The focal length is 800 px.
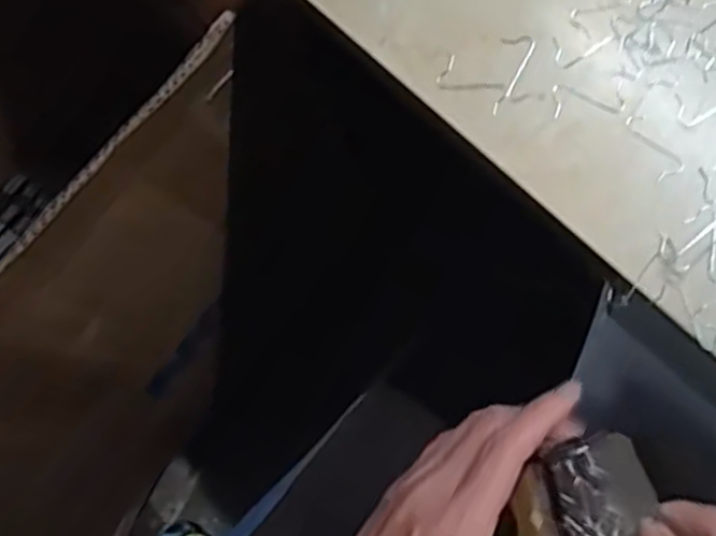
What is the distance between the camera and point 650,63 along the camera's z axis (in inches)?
14.63

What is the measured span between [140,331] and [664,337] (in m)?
0.378

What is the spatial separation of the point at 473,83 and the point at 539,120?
38mm

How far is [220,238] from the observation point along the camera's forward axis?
0.624 metres

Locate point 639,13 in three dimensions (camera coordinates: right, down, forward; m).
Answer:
(0.144, -0.130, 0.379)

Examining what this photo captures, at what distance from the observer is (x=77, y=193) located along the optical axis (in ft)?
1.524

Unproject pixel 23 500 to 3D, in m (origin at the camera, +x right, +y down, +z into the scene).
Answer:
(-0.212, 0.147, 0.624)

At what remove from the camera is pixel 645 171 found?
36.1 centimetres

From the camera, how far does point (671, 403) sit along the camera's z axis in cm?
39.0

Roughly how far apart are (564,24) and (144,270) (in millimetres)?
323

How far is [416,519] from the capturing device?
355 millimetres

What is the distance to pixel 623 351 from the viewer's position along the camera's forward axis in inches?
15.35

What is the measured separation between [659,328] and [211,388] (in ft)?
1.713

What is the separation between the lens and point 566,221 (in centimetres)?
36.5

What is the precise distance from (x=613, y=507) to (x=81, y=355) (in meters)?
0.359

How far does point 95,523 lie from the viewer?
2.436ft

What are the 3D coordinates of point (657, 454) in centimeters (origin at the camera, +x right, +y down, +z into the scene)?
(15.5, 9.6, 40.8)
